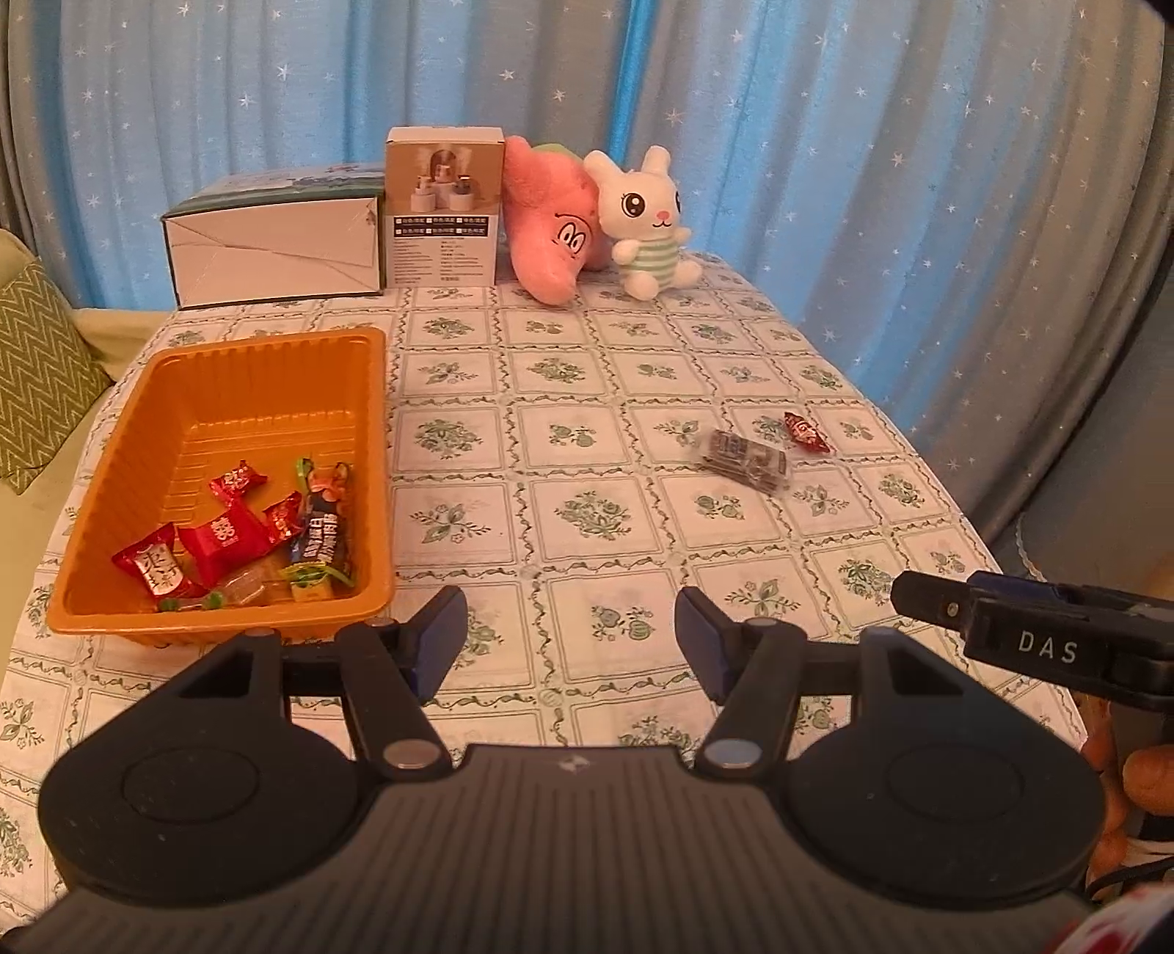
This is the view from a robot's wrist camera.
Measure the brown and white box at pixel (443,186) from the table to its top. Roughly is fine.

7 inches

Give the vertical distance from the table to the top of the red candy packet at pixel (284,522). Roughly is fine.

1 inch

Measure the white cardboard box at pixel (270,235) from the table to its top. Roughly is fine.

5 inches

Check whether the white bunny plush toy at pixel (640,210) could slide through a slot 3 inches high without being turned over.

No

